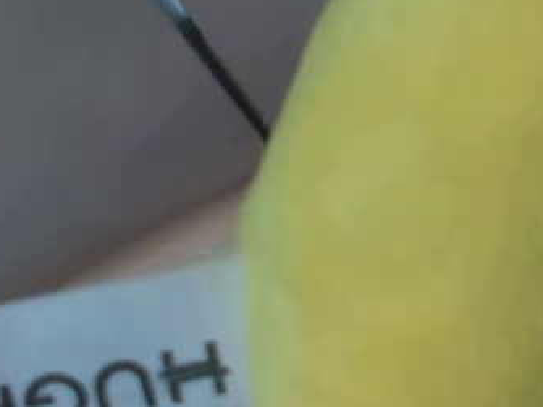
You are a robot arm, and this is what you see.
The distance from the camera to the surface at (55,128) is 10.0 in.
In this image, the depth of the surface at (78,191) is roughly 10.8 in.
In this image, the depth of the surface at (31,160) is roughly 10.2 in.
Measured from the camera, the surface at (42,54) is 9.1 in away.
